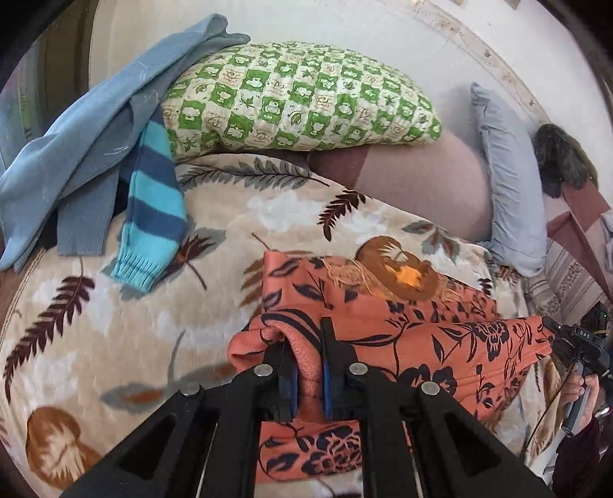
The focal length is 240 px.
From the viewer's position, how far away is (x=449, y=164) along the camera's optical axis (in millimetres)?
446

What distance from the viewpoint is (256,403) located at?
0.063 metres

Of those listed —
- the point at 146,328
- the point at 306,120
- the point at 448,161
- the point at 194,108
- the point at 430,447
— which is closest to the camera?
the point at 430,447

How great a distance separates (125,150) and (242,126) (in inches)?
6.57

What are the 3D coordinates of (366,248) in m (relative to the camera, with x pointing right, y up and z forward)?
(0.095, 0.024, 0.364)

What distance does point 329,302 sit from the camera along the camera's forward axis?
0.834 ft

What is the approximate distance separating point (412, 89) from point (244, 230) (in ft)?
1.349

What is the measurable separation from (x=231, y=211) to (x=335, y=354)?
27.9 cm

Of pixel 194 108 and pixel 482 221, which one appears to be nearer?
pixel 194 108

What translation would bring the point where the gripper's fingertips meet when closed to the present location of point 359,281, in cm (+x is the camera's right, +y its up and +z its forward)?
(6.8, 1.2, 16.8)

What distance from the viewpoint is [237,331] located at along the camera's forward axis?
23.1 centimetres

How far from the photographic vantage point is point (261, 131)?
305 mm

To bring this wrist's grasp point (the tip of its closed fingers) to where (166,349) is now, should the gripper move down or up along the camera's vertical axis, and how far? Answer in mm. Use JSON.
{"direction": "down", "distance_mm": 51}

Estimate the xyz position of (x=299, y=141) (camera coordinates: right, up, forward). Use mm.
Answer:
(-11, 191, 335)

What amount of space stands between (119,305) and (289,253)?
22.5 cm

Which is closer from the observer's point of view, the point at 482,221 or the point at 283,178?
the point at 283,178

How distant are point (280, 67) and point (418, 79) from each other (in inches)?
19.85

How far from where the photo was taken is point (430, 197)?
18.54 inches

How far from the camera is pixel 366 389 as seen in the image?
6.5cm

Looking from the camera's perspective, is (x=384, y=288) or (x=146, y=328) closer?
(x=146, y=328)

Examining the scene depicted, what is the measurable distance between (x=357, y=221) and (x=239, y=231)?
20.9 cm

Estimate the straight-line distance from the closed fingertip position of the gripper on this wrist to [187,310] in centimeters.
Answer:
15.7

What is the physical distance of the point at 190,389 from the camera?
0.063m

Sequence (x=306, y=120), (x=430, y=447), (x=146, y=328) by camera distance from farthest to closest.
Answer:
(x=306, y=120) → (x=146, y=328) → (x=430, y=447)

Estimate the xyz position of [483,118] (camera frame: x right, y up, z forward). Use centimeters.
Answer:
(52.6, 43.0, 44.7)

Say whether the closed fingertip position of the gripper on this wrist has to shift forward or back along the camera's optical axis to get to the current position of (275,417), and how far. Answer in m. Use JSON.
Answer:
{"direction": "back", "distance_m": 0.067}

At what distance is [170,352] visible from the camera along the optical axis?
193mm
